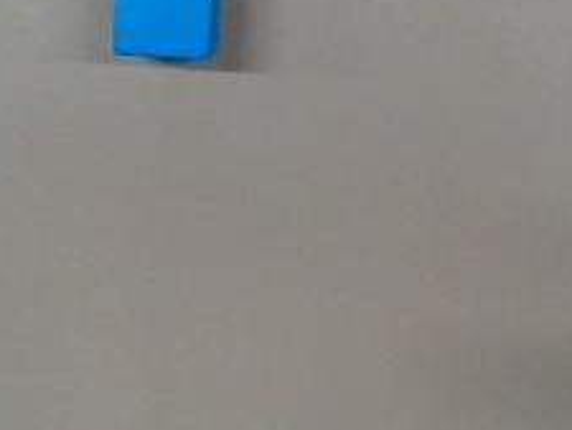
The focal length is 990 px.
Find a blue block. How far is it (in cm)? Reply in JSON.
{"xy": [163, 16], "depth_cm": 49.1}
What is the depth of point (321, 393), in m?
0.571
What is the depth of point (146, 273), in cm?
56.6
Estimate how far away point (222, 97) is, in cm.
54.9
